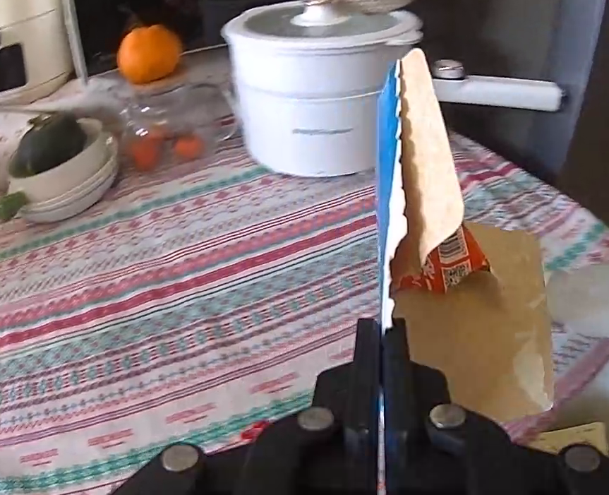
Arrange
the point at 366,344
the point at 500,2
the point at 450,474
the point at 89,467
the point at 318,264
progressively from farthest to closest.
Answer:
the point at 500,2, the point at 318,264, the point at 89,467, the point at 366,344, the point at 450,474

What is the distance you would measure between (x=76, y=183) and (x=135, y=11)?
0.807ft

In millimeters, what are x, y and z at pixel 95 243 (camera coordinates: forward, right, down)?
(453, -239, -2)

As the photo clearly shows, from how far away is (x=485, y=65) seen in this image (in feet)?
2.032

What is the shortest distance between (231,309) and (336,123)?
22.3cm

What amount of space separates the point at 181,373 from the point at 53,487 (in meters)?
0.145

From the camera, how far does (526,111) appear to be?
567mm

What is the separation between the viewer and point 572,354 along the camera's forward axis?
11.83 inches

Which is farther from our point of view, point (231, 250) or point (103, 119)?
point (103, 119)

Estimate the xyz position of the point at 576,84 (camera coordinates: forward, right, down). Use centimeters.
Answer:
(46.2, 35.2, -21.6)

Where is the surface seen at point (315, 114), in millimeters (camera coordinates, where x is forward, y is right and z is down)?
(446, 9, -140)

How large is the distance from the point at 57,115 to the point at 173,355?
0.371m

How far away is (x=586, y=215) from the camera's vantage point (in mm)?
411

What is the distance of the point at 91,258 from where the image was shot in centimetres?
43.6

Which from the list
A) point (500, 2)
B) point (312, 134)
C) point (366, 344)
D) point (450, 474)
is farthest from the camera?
point (500, 2)

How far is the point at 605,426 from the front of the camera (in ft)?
1.319

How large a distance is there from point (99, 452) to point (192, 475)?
27.4 centimetres

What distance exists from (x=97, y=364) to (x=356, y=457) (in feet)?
1.079

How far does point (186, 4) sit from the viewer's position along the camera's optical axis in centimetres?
52.5

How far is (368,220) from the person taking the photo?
45.4 centimetres

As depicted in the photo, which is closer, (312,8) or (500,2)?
(312,8)

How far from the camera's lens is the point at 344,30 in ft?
1.448

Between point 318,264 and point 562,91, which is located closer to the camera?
point 318,264
